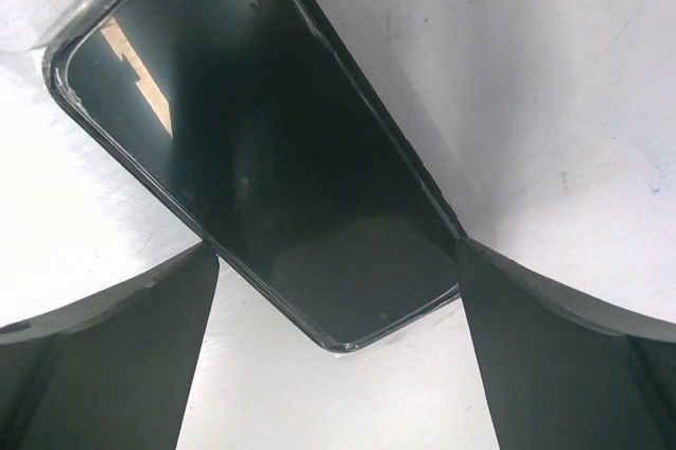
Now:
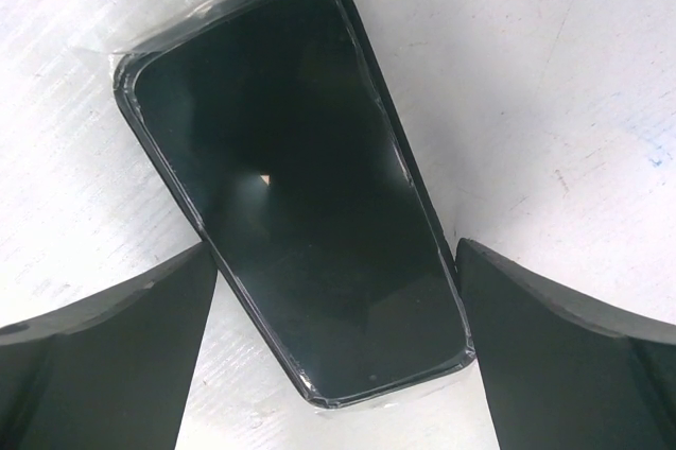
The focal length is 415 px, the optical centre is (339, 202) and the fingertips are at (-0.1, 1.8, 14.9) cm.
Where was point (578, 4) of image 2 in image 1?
[649, 9]
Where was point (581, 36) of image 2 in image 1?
[638, 43]
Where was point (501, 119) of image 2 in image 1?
[532, 105]
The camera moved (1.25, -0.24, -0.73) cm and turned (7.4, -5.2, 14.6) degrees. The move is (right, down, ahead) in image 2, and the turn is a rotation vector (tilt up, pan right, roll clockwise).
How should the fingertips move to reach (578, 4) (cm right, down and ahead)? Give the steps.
In image 1: (649, 9)
Lens distortion: small
Corrected for the turn = (649, 9) rotated by (-7.4, 5.2, -14.6) degrees = (635, -15)
Parallax in x = 635 - 578 = 57 px
Pixels from centre = 635 - 339 = 296 px
Depth = (focal length * move right - pixels from centre * move ahead) / parallax = (415 * 1.25 - 296 * (-0.73)) / 57 = (518.75 - (-216.08)) / 57 = 734.83 / 57 = 12.9 cm
Right of the camera = (x - centre x) * depth / focal length = (578 - 339) * 12.9 / 415 = 7.4 cm
Down from the camera = (y - centre y) * depth / focal length = (4 - 202) * 12.9 / 415 = -6.2 cm
From the fingertips = (right, down, depth) - fingertips = (7.4, -6.2, 12.9) - (-0.1, 1.8, 14.9) = (7.5, -8.0, -2.0) cm
Would the fingertips close on that exact spot? no
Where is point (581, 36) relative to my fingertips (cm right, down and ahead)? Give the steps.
In image 1: (638, 43)
Lens distortion: small
Corrected for the turn = (638, 43) rotated by (-7.4, 5.2, -14.6) degrees = (636, 19)
Parallax in x = 636 - 581 = 55 px
Pixels from centre = 636 - 339 = 297 px
Depth = (focal length * move right - pixels from centre * move ahead) / parallax = (415 * 1.25 - 297 * (-0.73)) / 55 = (518.75 - (-216.81)) / 55 = 735.56 / 55 = 13.4 cm
Right of the camera = (x - centre x) * depth / focal length = (581 - 339) * 13.4 / 415 = 7.8 cm
Down from the camera = (y - centre y) * depth / focal length = (36 - 202) * 13.4 / 415 = -5.4 cm
From the fingertips = (right, down, depth) - fingertips = (7.8, -5.4, 13.4) - (-0.1, 1.8, 14.9) = (7.9, -7.2, -1.5) cm
Would the fingertips close on that exact spot? no
